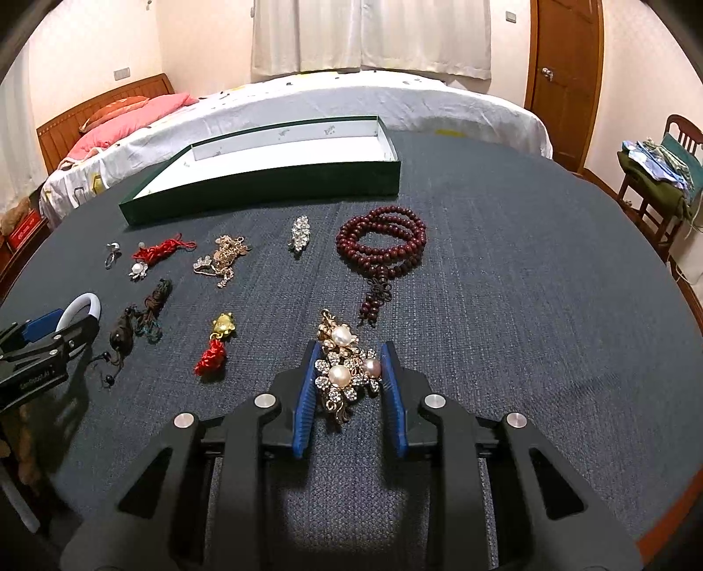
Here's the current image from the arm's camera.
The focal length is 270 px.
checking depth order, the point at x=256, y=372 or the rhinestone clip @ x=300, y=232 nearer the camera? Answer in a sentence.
Of the point at x=256, y=372 and the rhinestone clip @ x=300, y=232, the one in front from the camera's view is the point at x=256, y=372.
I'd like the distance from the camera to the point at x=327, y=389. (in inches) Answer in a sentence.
The point at x=327, y=389 sits 4.4 in from the camera.
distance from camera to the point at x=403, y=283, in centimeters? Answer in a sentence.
The distance from the camera to the point at x=403, y=283 is 16.7 cm.
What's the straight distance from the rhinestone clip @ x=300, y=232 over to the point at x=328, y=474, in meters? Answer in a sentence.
The distance separating the rhinestone clip @ x=300, y=232 and the point at x=328, y=474 is roughly 0.159 m.
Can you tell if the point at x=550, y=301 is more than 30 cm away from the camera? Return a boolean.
false
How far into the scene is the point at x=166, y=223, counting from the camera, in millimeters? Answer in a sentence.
In camera coordinates, the point at x=166, y=223 has a depth of 245 mm.
